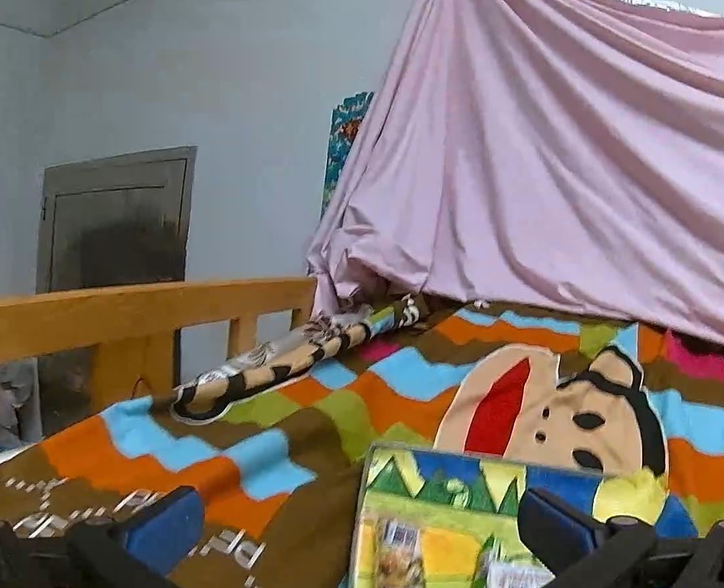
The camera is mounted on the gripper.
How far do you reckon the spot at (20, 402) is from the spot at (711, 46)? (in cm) 279.0 cm
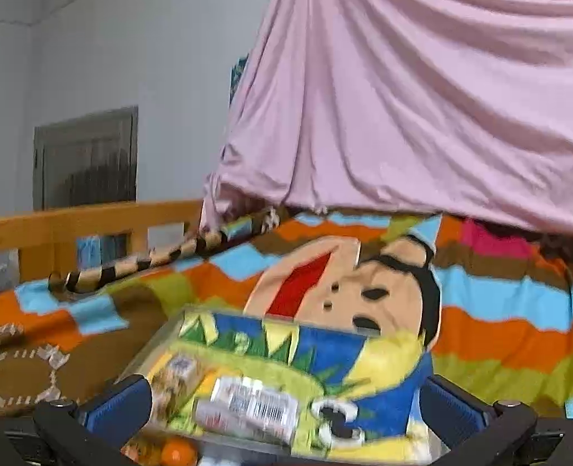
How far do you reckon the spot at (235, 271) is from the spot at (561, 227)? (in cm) 60.7 cm
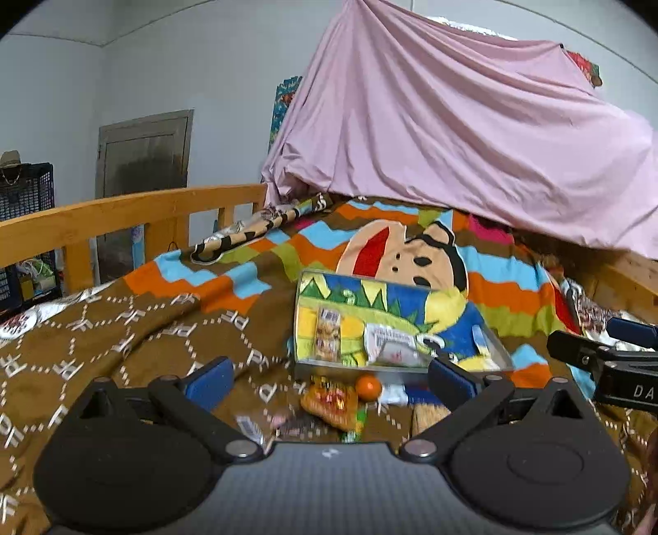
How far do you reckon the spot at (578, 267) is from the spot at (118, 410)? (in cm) 118.1 cm
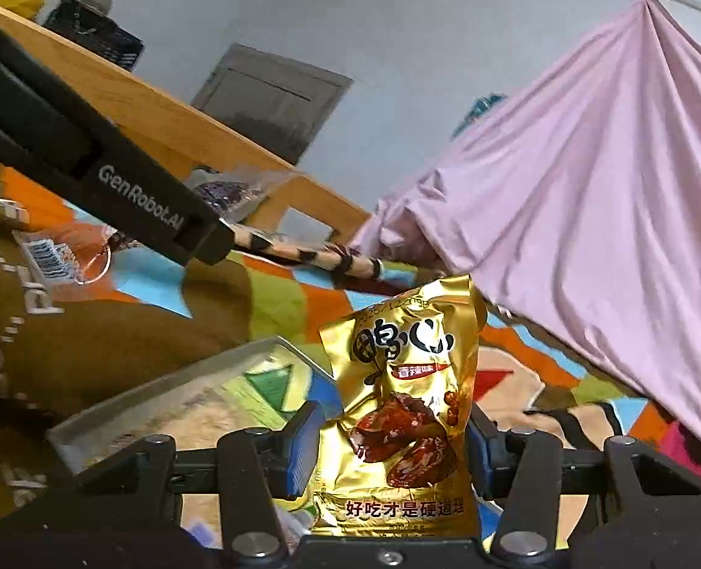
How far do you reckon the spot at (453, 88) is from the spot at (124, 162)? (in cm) 133.7 cm
